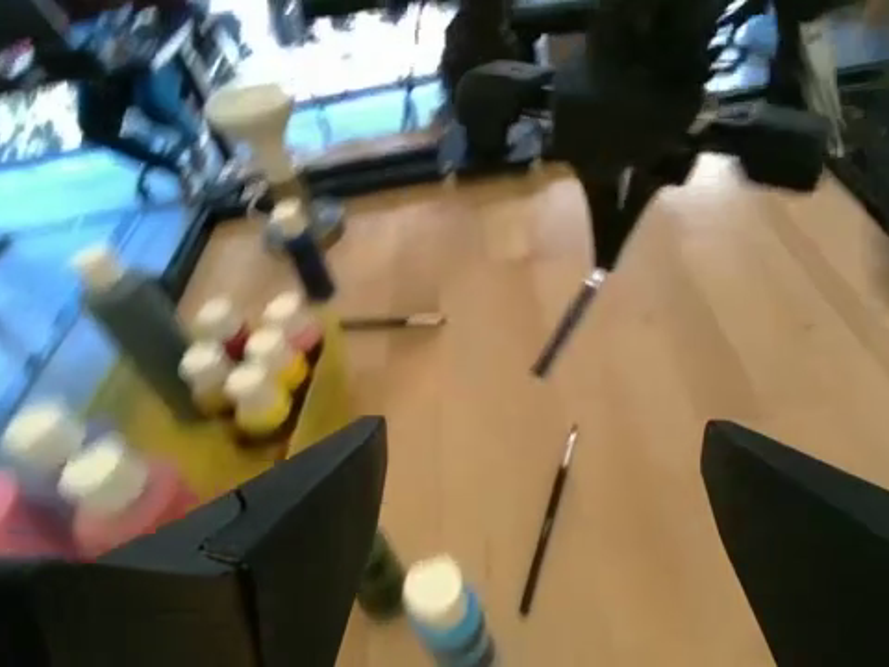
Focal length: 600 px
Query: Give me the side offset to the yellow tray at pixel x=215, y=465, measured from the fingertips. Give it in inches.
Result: That's 8.9 in to the left.
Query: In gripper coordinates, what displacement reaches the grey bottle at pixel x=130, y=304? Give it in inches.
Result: It's 10.4 in to the left, 2.6 in down and 12.2 in forward.
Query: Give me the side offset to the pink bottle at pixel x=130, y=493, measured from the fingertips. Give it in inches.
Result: That's 6.9 in to the left.
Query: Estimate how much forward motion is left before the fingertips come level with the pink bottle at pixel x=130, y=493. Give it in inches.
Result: Looks like 5.3 in.
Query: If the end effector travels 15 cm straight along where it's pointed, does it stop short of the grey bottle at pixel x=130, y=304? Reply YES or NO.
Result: YES
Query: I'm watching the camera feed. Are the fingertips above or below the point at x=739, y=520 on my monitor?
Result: The fingertips appear above the point at x=739, y=520 in the picture.
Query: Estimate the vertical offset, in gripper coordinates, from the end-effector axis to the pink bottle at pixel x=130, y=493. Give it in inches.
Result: Shift 4.1 in down.
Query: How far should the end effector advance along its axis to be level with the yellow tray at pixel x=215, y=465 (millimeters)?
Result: Something like 310 mm.
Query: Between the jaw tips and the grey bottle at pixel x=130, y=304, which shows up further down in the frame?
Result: In the frame, the jaw tips appear further down.
